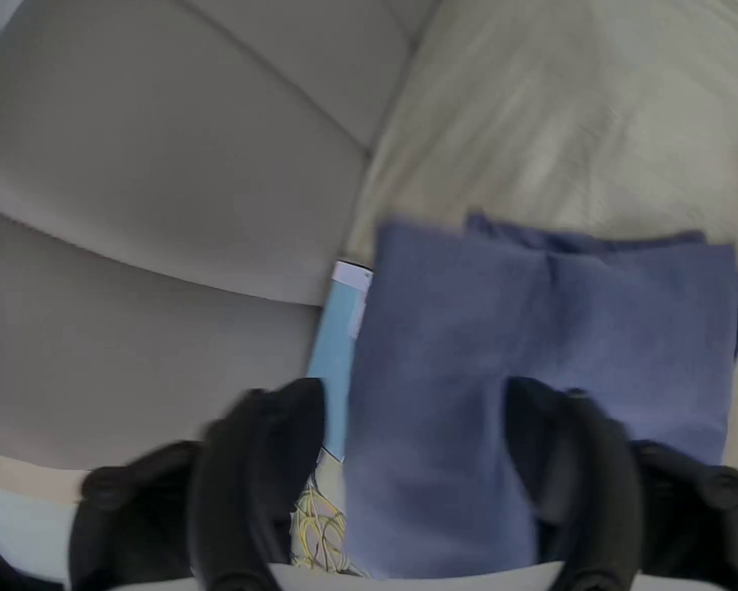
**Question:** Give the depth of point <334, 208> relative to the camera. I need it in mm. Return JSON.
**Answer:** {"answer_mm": 255}

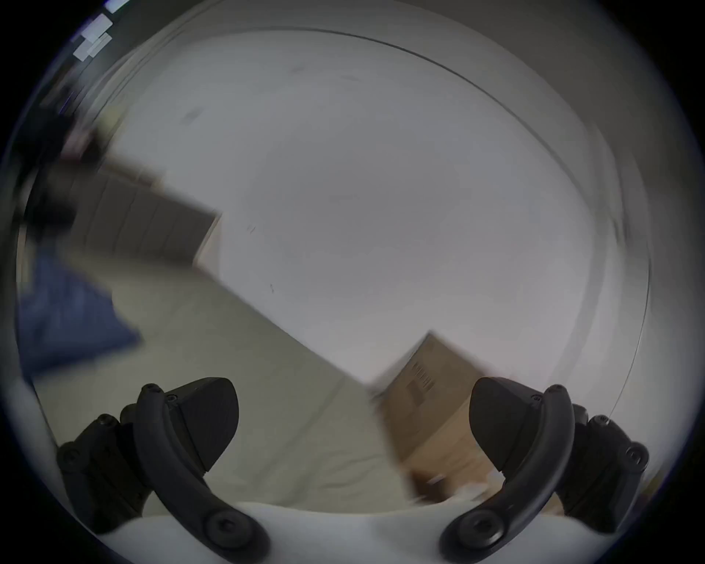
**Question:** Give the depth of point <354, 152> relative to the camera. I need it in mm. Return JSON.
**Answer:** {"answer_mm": 1159}

